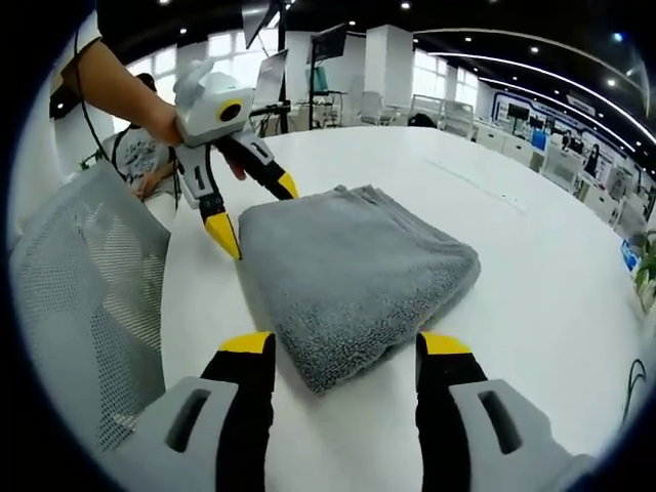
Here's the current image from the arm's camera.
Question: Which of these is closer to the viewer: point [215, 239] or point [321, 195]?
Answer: Point [215, 239]

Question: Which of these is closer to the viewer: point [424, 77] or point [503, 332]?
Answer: Point [503, 332]

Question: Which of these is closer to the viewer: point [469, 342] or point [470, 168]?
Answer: Point [469, 342]

